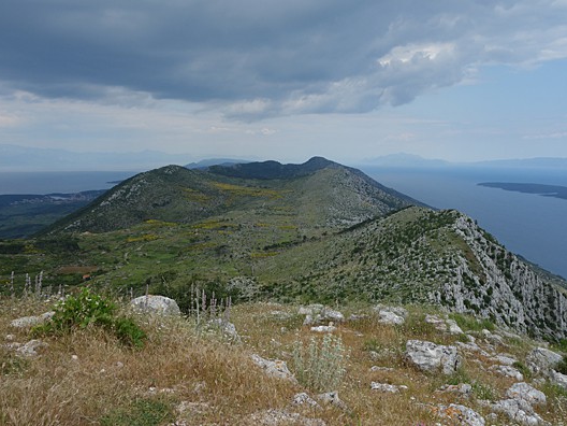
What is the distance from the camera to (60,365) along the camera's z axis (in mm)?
5718

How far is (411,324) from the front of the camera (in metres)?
13.5

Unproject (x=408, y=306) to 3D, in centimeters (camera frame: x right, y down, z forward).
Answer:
(631, 473, 1822)

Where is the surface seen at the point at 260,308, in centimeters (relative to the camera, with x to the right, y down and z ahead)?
(-122, 501, 1867)

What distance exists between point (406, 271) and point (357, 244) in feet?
70.9

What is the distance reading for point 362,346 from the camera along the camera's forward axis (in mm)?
10947

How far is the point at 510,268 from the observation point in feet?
138

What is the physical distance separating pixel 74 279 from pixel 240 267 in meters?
37.7

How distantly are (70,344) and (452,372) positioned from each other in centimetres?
861

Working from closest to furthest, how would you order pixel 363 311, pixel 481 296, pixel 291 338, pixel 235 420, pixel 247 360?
pixel 235 420 < pixel 247 360 < pixel 291 338 < pixel 363 311 < pixel 481 296

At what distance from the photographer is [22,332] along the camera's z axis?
23.3 ft

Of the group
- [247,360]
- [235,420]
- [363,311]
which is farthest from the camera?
[363,311]

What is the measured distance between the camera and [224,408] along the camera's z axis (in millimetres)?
4998

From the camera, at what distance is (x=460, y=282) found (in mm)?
32363

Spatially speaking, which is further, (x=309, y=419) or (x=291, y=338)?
(x=291, y=338)

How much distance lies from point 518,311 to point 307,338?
113 feet

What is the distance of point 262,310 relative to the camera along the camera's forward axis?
17673mm

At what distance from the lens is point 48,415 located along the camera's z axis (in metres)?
3.93

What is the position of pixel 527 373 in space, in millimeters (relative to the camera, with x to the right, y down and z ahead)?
(6827, 4508, 10171)

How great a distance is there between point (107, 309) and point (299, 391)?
442cm

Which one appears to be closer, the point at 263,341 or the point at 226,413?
the point at 226,413

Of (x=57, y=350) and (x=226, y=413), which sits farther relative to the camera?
(x=57, y=350)

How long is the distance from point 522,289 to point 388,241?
15.8 m
